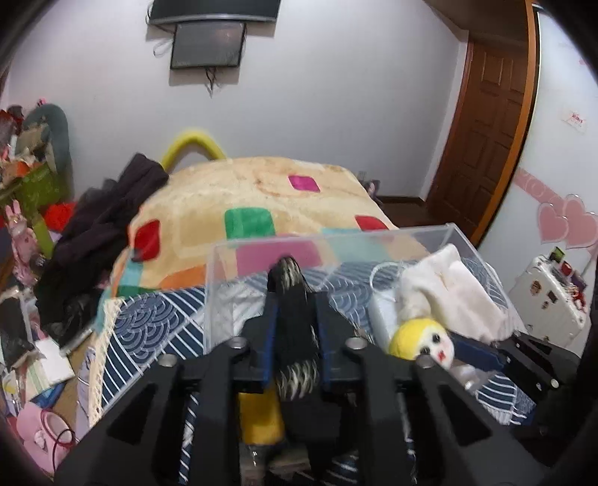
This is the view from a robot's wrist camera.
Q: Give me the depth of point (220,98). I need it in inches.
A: 43.0 inches
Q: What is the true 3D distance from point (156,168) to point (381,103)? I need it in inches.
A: 61.5 inches
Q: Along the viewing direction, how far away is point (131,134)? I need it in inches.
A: 39.2 inches
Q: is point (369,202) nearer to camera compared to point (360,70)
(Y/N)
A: Y
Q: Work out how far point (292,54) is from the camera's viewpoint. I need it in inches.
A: 41.0 inches
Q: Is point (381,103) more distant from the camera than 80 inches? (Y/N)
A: N
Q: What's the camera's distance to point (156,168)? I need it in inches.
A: 23.7 inches
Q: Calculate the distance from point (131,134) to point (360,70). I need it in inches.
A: 60.2 inches
